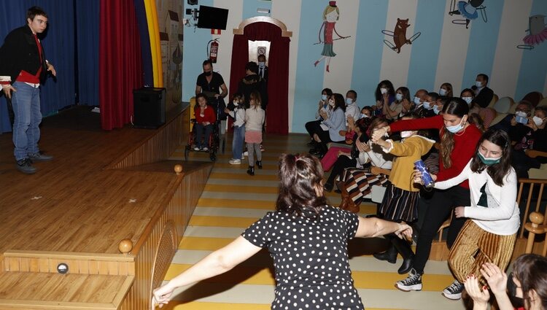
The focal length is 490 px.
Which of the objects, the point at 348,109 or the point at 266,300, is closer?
the point at 266,300

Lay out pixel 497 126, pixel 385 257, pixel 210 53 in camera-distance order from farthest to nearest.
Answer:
pixel 210 53 → pixel 497 126 → pixel 385 257

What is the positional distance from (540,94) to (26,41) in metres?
9.72

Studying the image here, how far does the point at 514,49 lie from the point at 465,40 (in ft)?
3.90

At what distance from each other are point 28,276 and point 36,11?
280 cm

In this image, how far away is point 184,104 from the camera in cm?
1084

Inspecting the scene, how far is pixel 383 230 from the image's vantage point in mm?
2582

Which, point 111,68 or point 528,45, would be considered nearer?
point 111,68

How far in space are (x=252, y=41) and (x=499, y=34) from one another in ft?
18.6

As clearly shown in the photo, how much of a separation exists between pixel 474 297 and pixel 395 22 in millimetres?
9645

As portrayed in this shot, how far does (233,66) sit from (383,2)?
3.64 m

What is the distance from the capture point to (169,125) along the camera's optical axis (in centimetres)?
837

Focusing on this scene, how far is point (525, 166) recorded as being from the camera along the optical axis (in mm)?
5781

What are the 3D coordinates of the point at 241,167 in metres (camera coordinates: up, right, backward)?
(-0.21, -0.55, -8.26)

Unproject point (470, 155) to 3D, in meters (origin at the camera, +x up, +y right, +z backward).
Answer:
(-0.01, 1.60, -3.95)

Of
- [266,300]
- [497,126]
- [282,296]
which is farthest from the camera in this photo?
[497,126]

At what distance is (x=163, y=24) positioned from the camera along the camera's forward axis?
8.91m

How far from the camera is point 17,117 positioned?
16.1 feet

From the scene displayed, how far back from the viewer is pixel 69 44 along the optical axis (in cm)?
884

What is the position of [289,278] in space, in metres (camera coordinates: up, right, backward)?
(-0.53, 0.07, -2.10)

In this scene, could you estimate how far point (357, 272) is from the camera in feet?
15.3

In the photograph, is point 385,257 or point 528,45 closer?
point 385,257

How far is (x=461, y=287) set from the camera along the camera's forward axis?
4.26 metres
